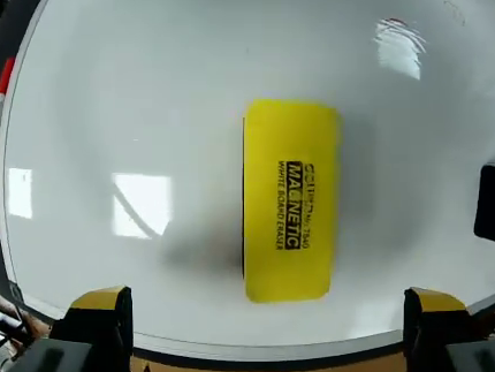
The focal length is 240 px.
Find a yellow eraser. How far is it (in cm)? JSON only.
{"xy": [291, 136], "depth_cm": 11.9}
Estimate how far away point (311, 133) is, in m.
0.120
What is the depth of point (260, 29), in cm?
13.9
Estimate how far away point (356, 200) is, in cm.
15.5
